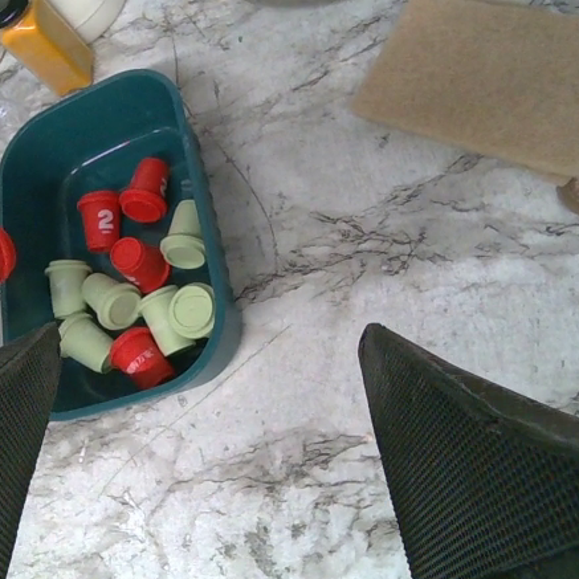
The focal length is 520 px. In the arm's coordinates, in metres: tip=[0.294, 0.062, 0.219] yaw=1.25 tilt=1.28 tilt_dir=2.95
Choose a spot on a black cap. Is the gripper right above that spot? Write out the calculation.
Black cap: at (4, 0)
Going straight down, the gripper lands at: (338, 417)
Gap right in the image: about -0.213 m
Gap up in the image: about 0.316 m
Image right, in the arm's axes = (cos(yaw), sin(yaw)) = (cos(1.25), sin(1.25)) = (0.315, 0.949)
Image up, in the arm's axes = (-sin(yaw), cos(yaw)) = (-0.949, 0.315)
Move = gap right * image right + gap up * image up = -0.213 * (0.315, 0.949) + 0.316 * (-0.949, 0.315) = (-0.367, -0.103) m
Goal = tip + move = (0.294, 0.062) + (-0.367, -0.103) = (-0.073, -0.041) m
Length of the move = sqrt((-0.367)^2 + (-0.103)^2) = 0.381 m
Lined up (within 0.02 m)? 0.381 >= 0.02, so no
